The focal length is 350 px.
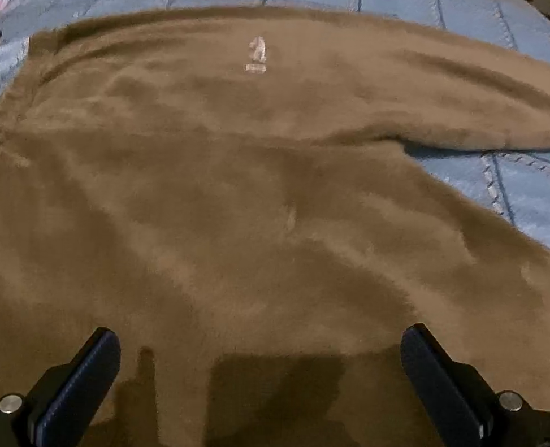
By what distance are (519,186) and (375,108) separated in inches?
5.27

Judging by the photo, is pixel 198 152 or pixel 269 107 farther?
pixel 269 107

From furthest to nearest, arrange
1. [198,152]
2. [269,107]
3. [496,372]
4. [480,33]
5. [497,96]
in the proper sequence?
1. [480,33]
2. [497,96]
3. [269,107]
4. [198,152]
5. [496,372]

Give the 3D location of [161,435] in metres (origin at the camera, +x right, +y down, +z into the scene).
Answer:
(-0.046, 0.088, 0.120)

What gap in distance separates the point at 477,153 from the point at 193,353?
0.253 meters

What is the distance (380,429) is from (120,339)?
123mm

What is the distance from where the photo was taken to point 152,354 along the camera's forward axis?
0.140m

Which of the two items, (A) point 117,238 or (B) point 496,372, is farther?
(A) point 117,238

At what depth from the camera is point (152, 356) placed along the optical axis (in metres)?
0.139

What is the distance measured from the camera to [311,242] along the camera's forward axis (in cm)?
18.1

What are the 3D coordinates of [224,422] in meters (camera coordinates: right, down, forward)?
(-0.020, 0.082, 0.126)

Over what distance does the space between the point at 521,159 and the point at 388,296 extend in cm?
20.3

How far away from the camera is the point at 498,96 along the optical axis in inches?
11.06

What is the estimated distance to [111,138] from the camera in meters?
0.216

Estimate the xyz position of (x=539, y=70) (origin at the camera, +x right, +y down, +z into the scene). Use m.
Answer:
(0.368, -0.212, 0.343)

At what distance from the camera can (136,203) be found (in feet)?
0.610

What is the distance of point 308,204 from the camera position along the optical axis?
19.5cm

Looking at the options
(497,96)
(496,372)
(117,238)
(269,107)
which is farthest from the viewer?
(497,96)

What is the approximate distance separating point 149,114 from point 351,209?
0.518 ft

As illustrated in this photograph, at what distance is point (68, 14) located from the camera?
0.395m

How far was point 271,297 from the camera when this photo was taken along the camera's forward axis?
162 millimetres

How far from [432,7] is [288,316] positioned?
52.7cm

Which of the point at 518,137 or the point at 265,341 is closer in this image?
the point at 265,341
